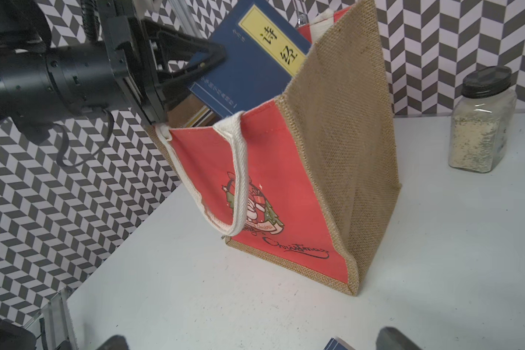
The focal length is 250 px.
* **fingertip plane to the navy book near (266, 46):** 254 mm
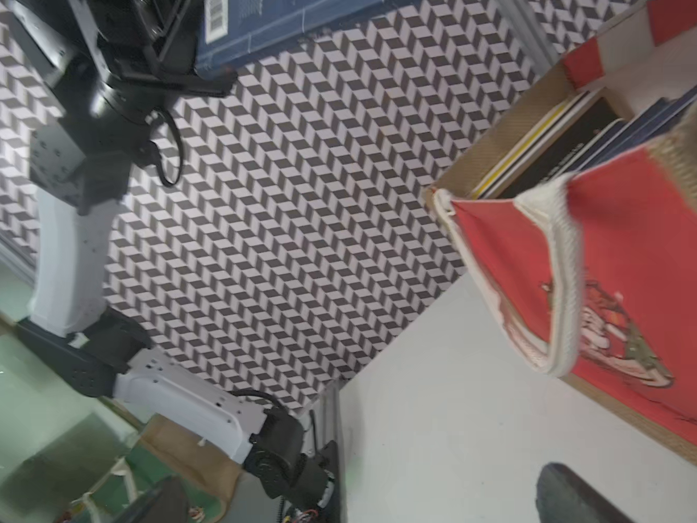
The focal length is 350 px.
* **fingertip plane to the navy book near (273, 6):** 166 mm
